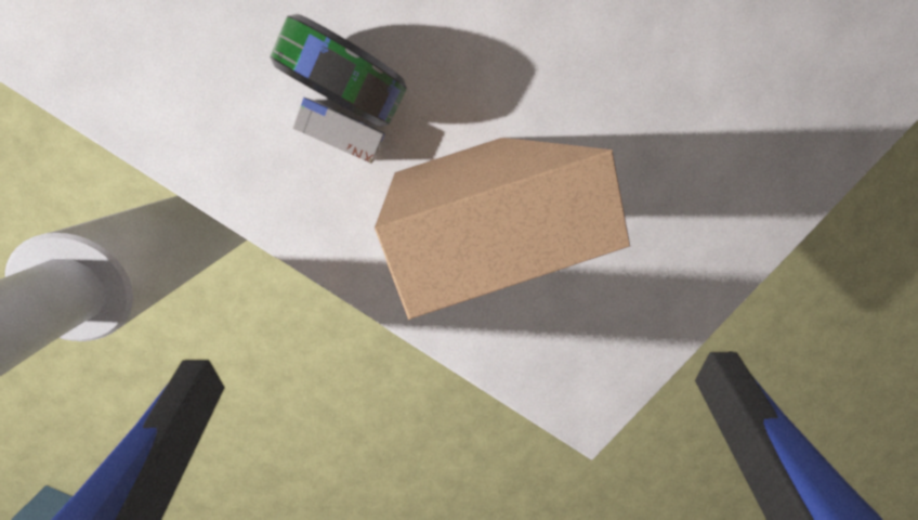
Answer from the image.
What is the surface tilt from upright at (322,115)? Roughly 90 degrees
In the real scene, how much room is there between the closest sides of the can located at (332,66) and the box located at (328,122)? Roughly 0.4 centimetres
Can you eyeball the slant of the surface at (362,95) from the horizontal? Roughly 32 degrees
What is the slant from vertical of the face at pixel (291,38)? Roughly 49 degrees
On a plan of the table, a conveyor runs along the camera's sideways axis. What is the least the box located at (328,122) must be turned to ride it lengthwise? Roughly 25 degrees
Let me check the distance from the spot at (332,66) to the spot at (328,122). Roughly 6.1 centimetres
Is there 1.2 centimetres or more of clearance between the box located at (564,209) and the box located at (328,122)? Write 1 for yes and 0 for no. 1
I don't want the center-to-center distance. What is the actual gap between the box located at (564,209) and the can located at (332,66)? Roughly 3.5 centimetres
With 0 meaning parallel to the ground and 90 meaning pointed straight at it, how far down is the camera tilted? Roughly 72 degrees
